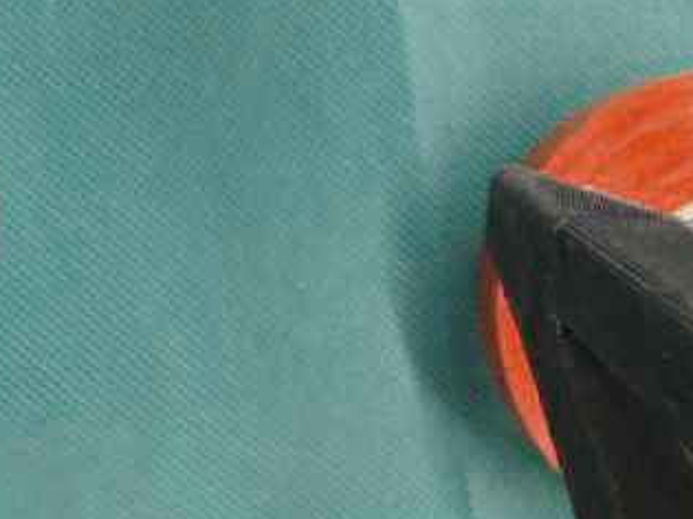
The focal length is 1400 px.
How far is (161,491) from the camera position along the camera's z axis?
236 millimetres

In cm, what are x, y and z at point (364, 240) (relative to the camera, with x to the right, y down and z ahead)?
(0.3, -0.3, 23.6)

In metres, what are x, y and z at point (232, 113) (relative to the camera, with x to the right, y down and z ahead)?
(-0.019, -0.024, 0.232)

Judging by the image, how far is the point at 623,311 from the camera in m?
0.128

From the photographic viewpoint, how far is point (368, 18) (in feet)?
0.766

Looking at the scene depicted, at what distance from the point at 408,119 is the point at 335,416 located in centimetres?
5.1

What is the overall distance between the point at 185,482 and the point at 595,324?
11.6 cm

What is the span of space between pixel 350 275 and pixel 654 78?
0.061 m

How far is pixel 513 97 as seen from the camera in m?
0.237

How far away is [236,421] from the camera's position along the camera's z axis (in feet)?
0.775

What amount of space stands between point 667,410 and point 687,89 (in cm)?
11.0

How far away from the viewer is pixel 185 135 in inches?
9.13

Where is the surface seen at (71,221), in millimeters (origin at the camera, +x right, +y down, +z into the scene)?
(-46, -6, 231)

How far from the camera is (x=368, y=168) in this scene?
235mm

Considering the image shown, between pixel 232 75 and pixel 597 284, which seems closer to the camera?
pixel 597 284

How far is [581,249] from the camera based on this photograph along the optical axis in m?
0.137

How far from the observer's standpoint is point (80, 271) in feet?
0.762

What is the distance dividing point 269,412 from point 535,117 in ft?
0.218

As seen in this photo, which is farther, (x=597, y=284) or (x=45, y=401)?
(x=45, y=401)

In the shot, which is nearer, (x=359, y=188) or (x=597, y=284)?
(x=597, y=284)

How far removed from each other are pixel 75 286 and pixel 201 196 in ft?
0.085
